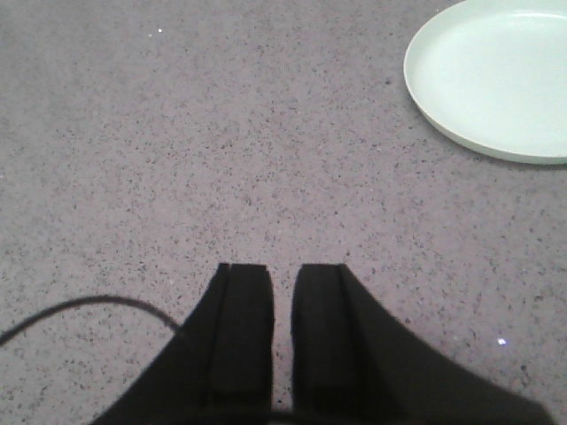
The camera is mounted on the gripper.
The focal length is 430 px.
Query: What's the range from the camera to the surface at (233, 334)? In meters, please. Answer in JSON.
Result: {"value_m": 0.085}
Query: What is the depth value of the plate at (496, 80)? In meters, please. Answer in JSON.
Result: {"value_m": 0.341}
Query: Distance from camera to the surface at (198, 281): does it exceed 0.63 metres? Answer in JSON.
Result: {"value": false}
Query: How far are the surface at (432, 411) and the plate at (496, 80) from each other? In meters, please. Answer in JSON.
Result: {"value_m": 0.337}
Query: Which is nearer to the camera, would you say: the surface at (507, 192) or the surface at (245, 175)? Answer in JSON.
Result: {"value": "surface at (507, 192)"}
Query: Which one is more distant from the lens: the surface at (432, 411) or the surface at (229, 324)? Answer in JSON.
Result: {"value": "surface at (229, 324)"}
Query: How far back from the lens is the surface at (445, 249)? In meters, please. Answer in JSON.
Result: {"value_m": 0.272}
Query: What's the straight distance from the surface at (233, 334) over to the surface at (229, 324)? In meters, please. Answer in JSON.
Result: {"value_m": 0.003}
